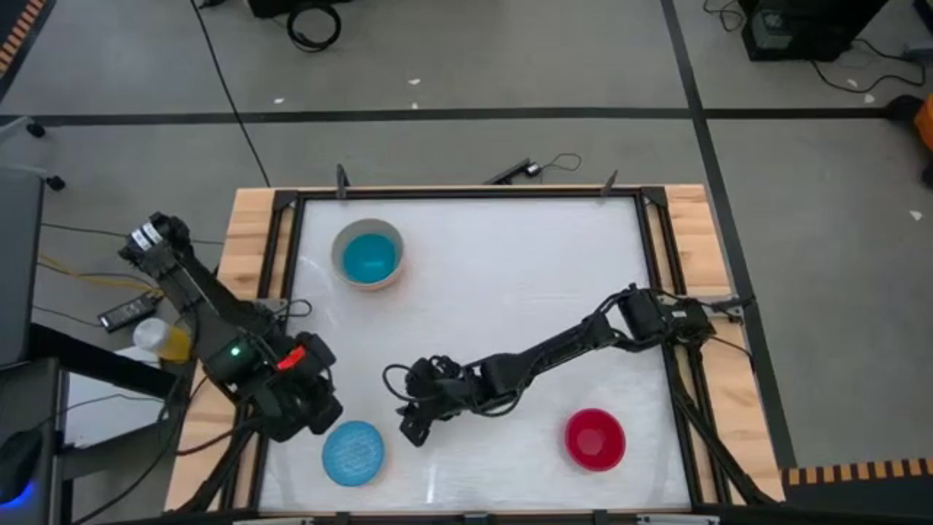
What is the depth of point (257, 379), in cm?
65.0
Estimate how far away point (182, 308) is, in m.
0.64
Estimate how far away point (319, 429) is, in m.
0.74
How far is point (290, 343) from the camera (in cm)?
81.6
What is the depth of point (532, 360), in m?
0.74
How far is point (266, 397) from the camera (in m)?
0.64
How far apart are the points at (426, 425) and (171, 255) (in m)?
0.49
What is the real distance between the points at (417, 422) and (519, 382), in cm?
20.7
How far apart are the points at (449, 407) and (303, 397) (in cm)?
24.6
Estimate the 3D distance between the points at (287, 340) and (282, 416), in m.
0.21
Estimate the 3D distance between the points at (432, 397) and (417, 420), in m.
0.10
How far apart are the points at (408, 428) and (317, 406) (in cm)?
16.1
